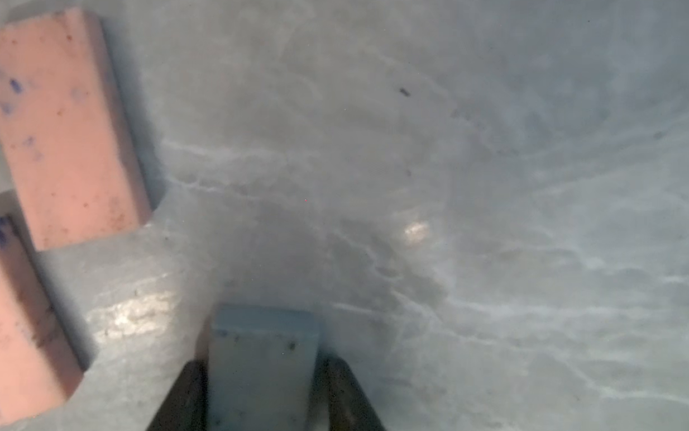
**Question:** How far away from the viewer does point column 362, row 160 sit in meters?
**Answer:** 0.090

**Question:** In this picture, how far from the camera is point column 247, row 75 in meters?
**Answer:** 0.079

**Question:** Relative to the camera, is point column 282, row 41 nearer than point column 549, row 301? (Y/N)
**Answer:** Y.

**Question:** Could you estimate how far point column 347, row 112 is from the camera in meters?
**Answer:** 0.086

